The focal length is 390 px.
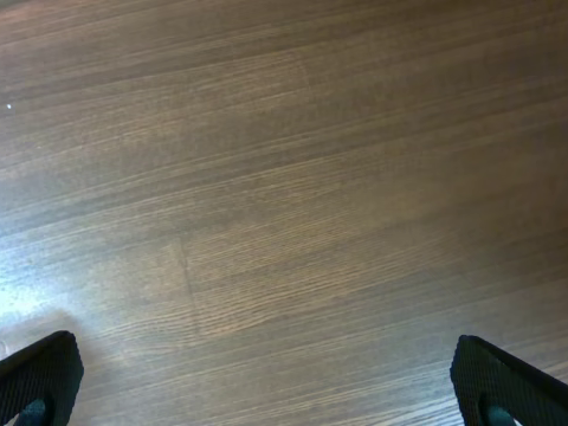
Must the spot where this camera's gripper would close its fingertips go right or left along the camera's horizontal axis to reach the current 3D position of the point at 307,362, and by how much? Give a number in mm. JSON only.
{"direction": "right", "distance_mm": 26}

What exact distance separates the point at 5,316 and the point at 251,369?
0.791ft

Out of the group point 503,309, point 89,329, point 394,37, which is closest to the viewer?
point 89,329

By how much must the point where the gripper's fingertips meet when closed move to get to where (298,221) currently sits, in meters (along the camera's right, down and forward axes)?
(0.018, -0.026, 0.283)

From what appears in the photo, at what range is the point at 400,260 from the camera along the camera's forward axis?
37.9 centimetres

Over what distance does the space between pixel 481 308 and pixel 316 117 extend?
0.246 m

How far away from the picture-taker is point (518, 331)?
0.378 metres

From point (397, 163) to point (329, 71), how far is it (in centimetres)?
11.7

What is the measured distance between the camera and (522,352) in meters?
0.376

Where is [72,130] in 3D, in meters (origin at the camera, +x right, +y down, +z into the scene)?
(-0.213, -0.083, 0.376)

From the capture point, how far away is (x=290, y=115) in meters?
0.389

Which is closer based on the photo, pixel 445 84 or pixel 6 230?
pixel 6 230

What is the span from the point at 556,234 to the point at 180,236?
372 millimetres

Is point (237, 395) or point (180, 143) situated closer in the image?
point (237, 395)

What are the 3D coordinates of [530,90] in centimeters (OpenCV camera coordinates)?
(25.6, -12.7, 40.6)

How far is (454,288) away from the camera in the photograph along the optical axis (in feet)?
1.243

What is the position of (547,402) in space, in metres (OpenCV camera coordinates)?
(0.044, 0.032, 0.066)

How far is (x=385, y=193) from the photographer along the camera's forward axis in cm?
38.5

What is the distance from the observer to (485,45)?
0.409 metres

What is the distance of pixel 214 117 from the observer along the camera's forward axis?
0.385 meters

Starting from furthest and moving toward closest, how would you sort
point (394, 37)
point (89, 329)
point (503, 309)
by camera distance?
point (394, 37)
point (503, 309)
point (89, 329)

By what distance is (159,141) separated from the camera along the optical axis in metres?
0.379

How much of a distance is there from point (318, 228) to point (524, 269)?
0.677 ft

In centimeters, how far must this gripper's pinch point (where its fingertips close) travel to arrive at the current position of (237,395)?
29.8

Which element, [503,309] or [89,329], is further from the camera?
[503,309]

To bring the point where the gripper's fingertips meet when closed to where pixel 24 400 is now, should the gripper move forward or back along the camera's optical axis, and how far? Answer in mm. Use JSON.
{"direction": "back", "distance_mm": 24}

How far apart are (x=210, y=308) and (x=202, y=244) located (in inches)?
2.42
